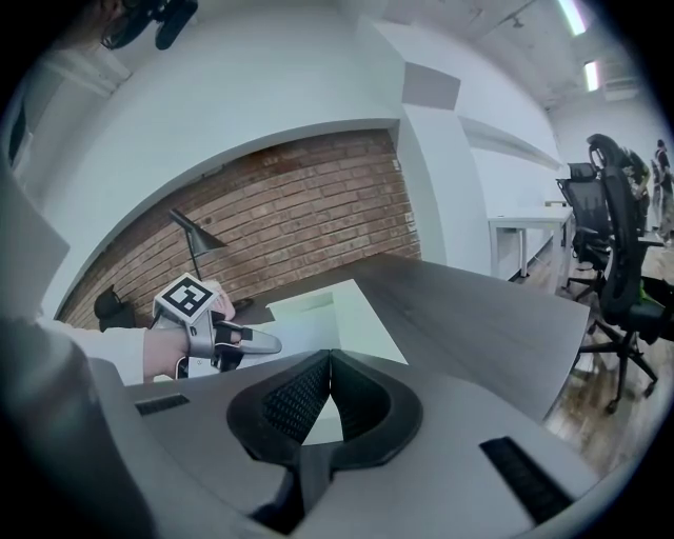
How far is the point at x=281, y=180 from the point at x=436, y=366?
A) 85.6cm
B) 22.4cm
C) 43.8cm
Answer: A
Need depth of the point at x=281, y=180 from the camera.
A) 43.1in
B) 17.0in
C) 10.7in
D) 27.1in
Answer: D
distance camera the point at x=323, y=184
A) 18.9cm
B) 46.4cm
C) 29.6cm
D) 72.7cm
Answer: D
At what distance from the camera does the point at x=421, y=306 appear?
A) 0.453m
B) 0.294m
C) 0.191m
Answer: B
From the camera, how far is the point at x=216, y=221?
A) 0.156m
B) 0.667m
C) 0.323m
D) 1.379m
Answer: B
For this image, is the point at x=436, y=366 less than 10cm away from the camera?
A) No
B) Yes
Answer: A
